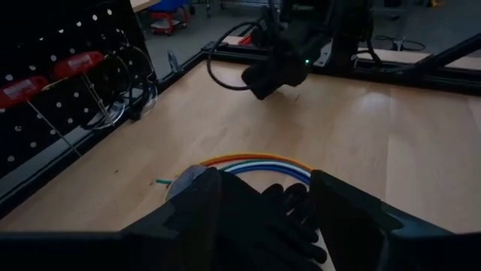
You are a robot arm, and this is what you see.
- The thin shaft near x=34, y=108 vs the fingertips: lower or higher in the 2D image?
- In the 2D image, the thin shaft near x=34, y=108 appears higher than the fingertips.
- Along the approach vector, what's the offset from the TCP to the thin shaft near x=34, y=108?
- The thin shaft near x=34, y=108: 25 cm.
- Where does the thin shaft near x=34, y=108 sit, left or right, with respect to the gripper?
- The answer is left.
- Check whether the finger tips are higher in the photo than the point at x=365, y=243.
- Yes.
